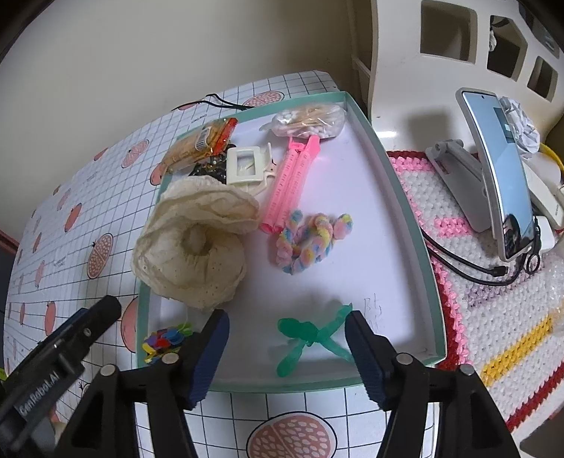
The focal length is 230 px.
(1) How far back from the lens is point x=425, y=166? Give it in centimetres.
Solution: Depth: 22 cm.
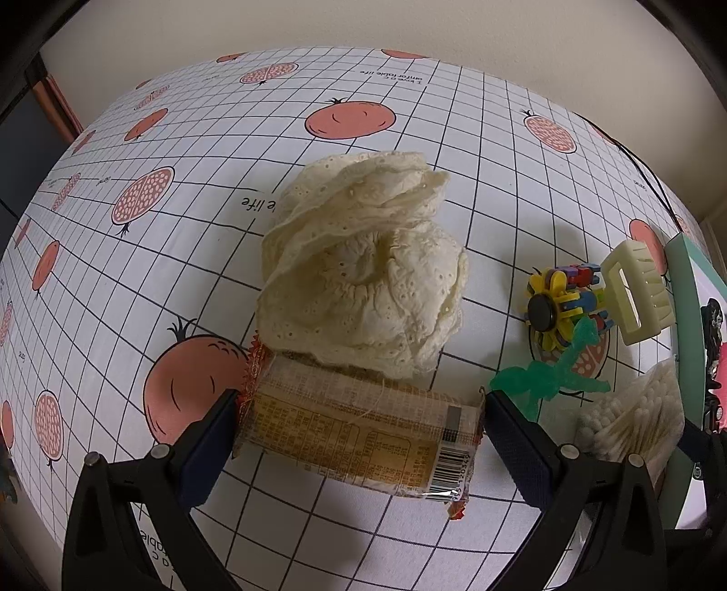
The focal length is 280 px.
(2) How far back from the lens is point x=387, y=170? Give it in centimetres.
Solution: Depth: 9 cm.
